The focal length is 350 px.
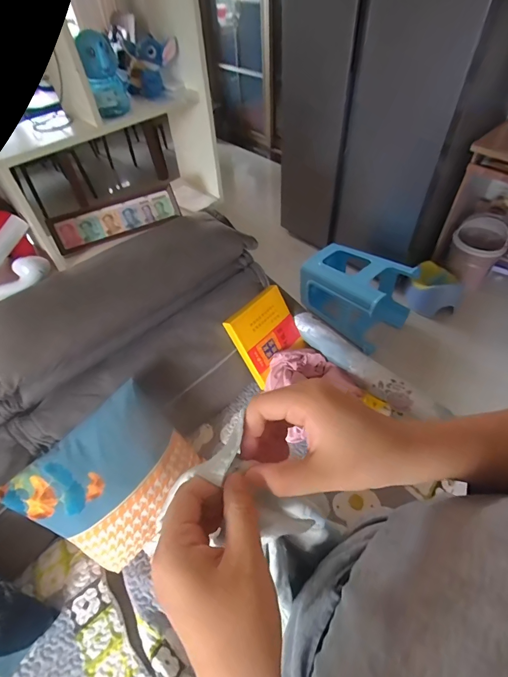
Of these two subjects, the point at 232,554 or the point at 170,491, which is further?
the point at 170,491

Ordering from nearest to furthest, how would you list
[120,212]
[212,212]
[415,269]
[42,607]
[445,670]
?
[445,670] → [42,607] → [120,212] → [212,212] → [415,269]

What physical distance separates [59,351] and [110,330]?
129mm

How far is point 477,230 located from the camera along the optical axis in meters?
2.281

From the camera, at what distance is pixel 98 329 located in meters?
0.899

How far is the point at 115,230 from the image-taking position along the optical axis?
113.4cm

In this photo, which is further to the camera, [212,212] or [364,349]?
[364,349]

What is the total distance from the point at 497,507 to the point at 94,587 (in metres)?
0.990

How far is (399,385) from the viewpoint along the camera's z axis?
41.04 inches

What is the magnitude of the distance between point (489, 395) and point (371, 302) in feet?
2.807

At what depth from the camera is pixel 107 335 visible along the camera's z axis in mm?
911

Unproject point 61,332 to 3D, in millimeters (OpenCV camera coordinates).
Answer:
(-465, -15, 851)

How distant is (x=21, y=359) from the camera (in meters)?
0.808

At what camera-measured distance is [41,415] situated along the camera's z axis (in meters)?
0.838

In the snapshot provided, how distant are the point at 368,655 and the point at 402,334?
6.830ft

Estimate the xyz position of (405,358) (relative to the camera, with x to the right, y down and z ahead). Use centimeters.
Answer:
(89.0, 11.7, 206.4)

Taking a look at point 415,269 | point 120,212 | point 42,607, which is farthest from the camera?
point 415,269

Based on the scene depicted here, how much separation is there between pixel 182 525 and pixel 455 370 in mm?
2115

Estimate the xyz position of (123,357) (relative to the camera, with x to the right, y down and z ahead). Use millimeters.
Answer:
(-346, 51, 936)

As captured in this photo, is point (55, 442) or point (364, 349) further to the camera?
point (364, 349)

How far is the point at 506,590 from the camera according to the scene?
174 mm

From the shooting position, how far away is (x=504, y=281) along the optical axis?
7.384ft
